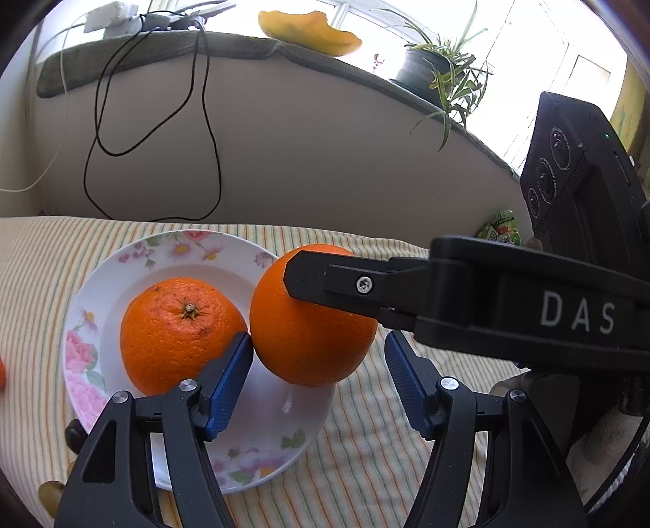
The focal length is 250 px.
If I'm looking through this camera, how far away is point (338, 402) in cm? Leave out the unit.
15.9
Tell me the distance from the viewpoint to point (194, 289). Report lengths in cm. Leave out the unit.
11.5
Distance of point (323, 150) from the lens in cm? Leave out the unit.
38.3
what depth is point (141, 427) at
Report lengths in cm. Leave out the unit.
5.3
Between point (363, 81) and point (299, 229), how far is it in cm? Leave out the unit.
26.2
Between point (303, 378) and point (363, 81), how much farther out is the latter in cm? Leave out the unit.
19.6
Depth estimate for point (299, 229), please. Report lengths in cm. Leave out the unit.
26.5
